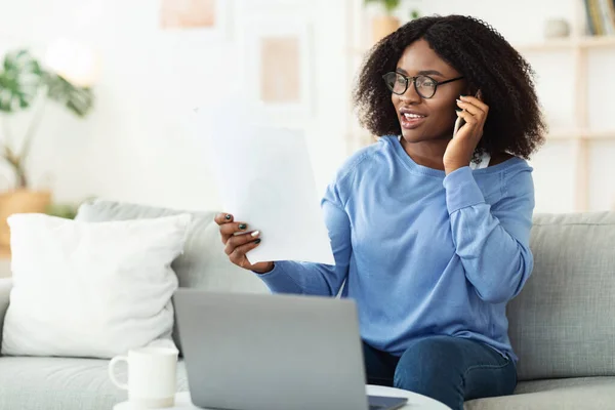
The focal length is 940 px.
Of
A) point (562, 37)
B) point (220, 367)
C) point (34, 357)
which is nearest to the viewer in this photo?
point (220, 367)

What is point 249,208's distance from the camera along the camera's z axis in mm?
1606

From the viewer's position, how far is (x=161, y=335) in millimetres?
2342

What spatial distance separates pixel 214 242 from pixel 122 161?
2.74m

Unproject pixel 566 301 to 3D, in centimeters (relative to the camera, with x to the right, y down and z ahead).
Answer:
(58, 22, 208)

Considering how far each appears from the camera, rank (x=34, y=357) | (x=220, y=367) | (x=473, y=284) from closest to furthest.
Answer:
(x=220, y=367) → (x=473, y=284) → (x=34, y=357)

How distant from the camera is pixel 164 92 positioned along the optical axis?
4.96 meters

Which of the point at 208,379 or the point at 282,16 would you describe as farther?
the point at 282,16

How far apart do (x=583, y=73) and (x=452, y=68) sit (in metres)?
2.61

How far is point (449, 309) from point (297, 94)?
306 cm

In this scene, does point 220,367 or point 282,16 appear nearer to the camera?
point 220,367

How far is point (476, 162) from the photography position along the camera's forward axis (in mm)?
2039

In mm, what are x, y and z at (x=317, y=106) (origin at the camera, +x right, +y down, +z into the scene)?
(50, -504, 4770)

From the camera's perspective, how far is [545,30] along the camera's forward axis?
4.30 m

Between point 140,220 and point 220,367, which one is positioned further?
point 140,220

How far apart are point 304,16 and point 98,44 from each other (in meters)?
1.14

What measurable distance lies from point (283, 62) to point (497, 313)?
121 inches

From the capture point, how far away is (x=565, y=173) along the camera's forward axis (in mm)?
4395

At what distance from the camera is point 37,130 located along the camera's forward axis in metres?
5.12

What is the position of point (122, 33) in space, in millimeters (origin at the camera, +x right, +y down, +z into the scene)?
(-987, -916, 4992)

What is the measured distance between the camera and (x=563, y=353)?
6.76ft

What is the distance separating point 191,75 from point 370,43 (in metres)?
0.96

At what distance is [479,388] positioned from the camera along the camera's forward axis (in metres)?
1.77
